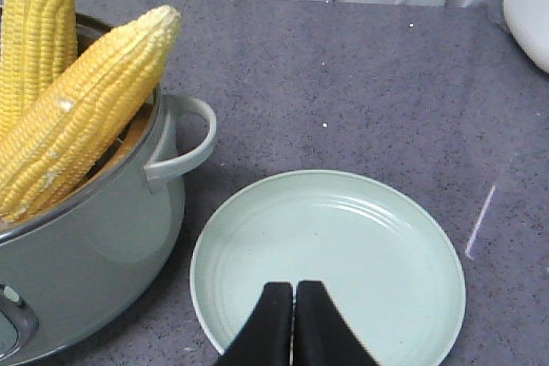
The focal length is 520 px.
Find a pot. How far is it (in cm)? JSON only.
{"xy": [48, 278], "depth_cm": 28.2}
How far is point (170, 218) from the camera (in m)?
0.361
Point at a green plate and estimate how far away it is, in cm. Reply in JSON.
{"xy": [339, 229], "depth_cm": 42.9}
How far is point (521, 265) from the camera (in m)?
0.430
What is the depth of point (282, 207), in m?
0.437
